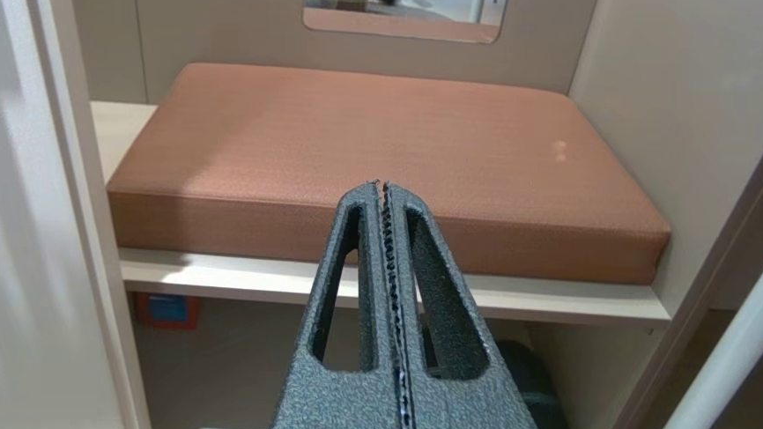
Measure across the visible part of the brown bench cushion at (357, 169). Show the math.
Physical span ≈ 66.7 cm
Opposite edges: (127, 152), (641, 190)
Span in the image = √((641 - 127)² + (190 - 152)²) = 515 px
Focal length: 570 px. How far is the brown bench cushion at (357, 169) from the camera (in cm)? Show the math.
Distance = focal length · physical span / span in the image = 570 · 66.7 / 515 = 73.8 cm
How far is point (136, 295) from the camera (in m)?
1.03
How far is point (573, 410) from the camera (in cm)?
89.6
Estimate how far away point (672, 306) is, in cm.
66.8
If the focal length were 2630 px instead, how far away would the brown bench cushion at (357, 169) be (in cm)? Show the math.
Distance = focal length · physical span / span in the image = 2630 · 66.7 / 515 = 340.6 cm
